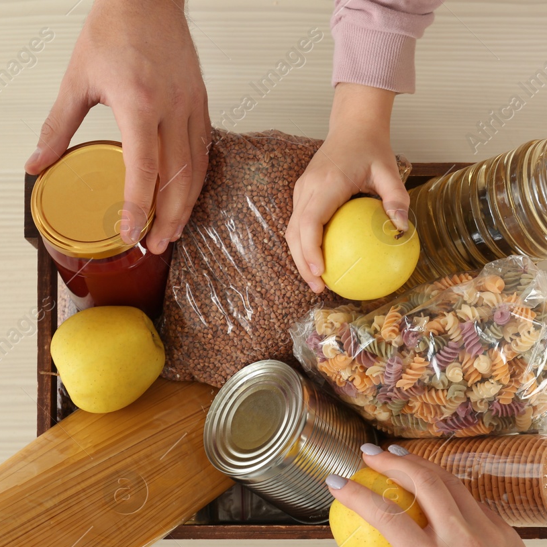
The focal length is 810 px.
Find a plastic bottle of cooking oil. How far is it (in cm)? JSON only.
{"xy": [536, 200], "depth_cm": 56.9}
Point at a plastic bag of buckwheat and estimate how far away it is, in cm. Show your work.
Pixel: (239, 260)
Edge pixels: (207, 382), (272, 131)
Apparent size = sqrt((272 - 207)^2 + (382 - 131)^2) = 259 px
Physical size: about 19.4 cm
Depth = focal length * physical size / apparent size = 810 * 19.4 / 259 = 60.7 cm
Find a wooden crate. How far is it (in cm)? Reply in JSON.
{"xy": [64, 407], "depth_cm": 63.3}
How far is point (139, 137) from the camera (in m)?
0.541
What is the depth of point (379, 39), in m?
0.594
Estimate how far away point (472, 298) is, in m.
0.553
